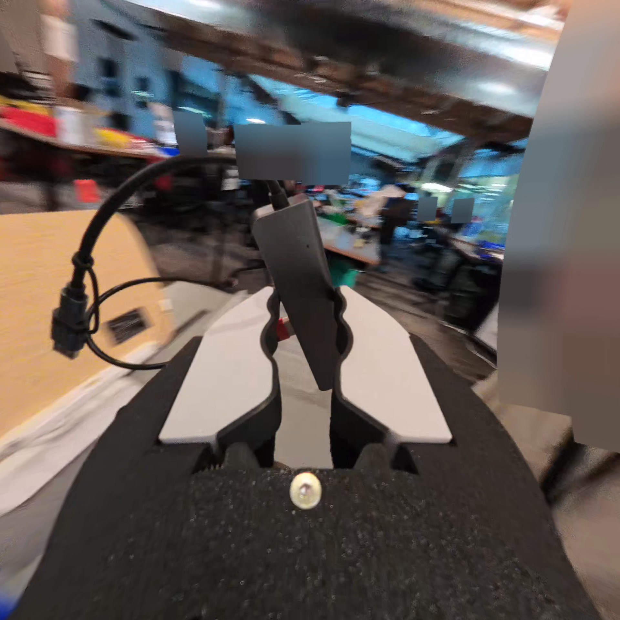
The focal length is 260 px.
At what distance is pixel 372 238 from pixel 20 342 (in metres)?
2.303

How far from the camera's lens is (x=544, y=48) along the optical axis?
2.569 meters

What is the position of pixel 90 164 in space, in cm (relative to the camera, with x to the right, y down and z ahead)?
(-358.9, -237.8, 426.1)

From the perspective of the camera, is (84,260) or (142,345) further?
(142,345)

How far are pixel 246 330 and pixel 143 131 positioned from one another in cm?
670.6

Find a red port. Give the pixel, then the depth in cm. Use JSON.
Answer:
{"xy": [284, 329], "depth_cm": 14.0}

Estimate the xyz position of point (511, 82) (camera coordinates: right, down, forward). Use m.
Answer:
(2.421, -2.735, 3.128)

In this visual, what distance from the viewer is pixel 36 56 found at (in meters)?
4.066

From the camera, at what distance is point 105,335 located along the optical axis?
1.240ft

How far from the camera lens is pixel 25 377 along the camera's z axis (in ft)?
0.958

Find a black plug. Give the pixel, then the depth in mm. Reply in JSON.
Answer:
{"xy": [68, 327], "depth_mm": 131}

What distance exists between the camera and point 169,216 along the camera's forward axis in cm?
320.0

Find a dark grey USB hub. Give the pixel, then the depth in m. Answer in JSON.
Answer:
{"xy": [295, 268], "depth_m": 0.123}

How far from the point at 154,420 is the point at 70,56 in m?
6.541

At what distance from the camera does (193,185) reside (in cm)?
287.4

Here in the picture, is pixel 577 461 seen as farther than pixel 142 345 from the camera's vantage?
No

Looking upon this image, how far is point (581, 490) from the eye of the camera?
1.009 feet

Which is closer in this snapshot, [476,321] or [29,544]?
[29,544]

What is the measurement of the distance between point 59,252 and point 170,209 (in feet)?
11.540

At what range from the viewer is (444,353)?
237.4 cm
